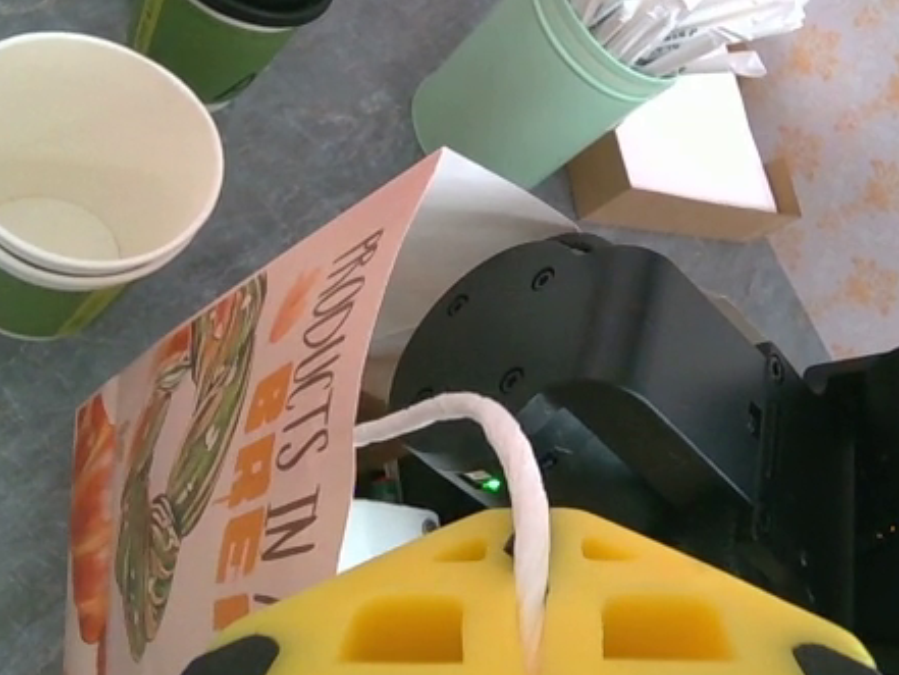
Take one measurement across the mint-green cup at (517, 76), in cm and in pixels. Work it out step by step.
Actual size ≈ 9.7 cm
Edge pixels: (474, 29), (582, 149)
Size in pixels = √((582 − 474)² + (149 − 29)²) = 161 px
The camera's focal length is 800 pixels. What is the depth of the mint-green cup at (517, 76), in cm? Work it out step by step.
Distance = focal length × actual size / size in pixels = 800 × 9.7 / 161 = 48.2 cm
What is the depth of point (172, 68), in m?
0.402
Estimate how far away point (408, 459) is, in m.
0.268
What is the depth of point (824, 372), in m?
0.214
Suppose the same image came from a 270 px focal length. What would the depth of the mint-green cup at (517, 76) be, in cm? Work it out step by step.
Distance = focal length × actual size / size in pixels = 270 × 9.7 / 161 = 16.3 cm
